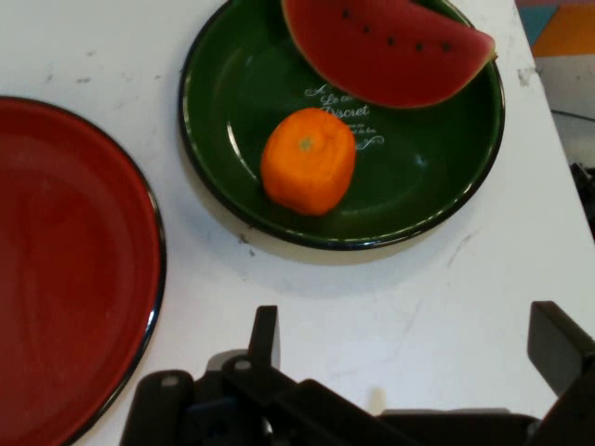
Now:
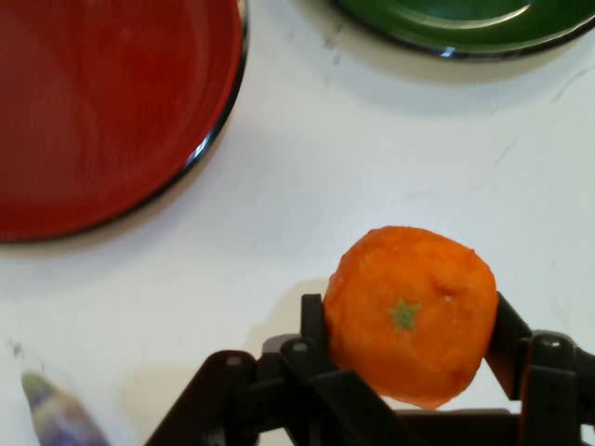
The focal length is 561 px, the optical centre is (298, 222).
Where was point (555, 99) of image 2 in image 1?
[448, 264]
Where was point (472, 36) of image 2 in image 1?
[366, 220]
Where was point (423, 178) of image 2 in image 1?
[343, 354]
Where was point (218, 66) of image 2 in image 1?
[142, 279]
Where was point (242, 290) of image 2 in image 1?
out of view
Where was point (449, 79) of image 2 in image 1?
[353, 258]
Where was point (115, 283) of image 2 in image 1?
out of view
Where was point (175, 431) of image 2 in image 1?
on the gripper
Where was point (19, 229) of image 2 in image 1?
out of view
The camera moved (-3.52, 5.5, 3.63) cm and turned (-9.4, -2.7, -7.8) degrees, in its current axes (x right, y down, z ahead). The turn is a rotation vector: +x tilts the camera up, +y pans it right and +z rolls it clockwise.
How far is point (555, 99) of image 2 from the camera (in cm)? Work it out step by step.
Same point in image 1: (448, 264)
Lens distortion: small
Corrected for the turn = (448, 264) rotated by (9.4, 2.7, 7.8) degrees = (475, 194)
Parallax in y = 194 - 99 = 95 px
Pixels from centre = 194 - 222 = -28 px
Depth = (focal length × move down - pixels from centre × move ahead) / parallax = (561 × 5.5 - (-28) × 3.63) / 95 = (3085.5 - (-101.64)) / 95 = 3187.14 / 95 = 33.5 cm
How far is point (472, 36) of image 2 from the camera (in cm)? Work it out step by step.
Same point in image 1: (366, 220)
Lens distortion: small
Corrected for the turn = (366, 220) rotated by (9.4, 2.7, 7.8) degrees = (400, 138)
Parallax in y = 138 - 36 = 102 px
Pixels from centre = 138 - 222 = -84 px
Depth = (focal length × move down - pixels from centre × move ahead) / parallax = (561 × 5.5 - (-84) × 3.63) / 102 = (3085.5 - (-304.92)) / 102 = 3390.42 / 102 = 33.2 cm
